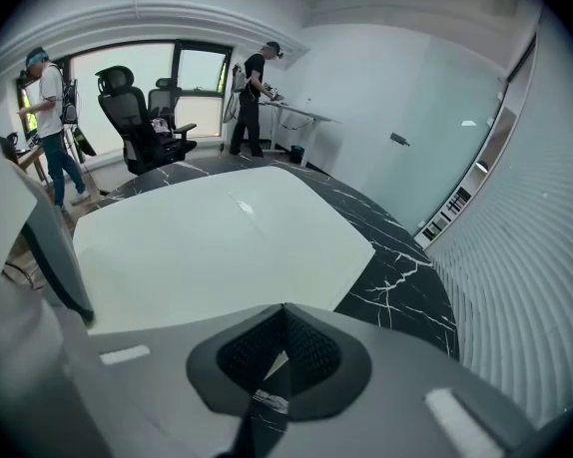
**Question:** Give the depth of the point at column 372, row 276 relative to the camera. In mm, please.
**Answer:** roughly 232 mm

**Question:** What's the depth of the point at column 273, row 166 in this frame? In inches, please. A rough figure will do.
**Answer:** roughly 18 in

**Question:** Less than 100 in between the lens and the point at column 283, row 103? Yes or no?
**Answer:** yes

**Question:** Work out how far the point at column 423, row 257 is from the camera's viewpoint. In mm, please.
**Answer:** roughly 308 mm

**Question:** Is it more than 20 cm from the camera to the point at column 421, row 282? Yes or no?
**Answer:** yes

